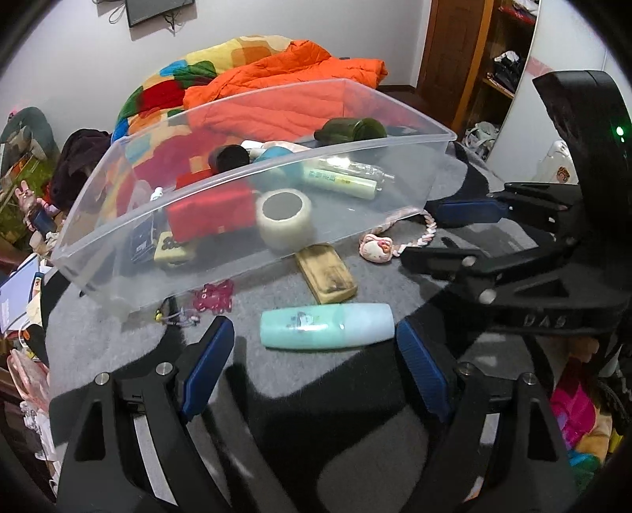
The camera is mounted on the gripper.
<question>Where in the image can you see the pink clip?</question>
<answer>213,298</answer>
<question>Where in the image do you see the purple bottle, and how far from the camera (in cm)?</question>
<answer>I can't see the purple bottle here.</answer>
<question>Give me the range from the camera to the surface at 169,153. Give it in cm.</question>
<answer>19.8 centimeters</answer>
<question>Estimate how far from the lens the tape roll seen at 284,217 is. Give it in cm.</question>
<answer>12.8 centimeters</answer>
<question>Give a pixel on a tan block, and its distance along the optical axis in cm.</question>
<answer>326,272, 14.3 centimeters</answer>
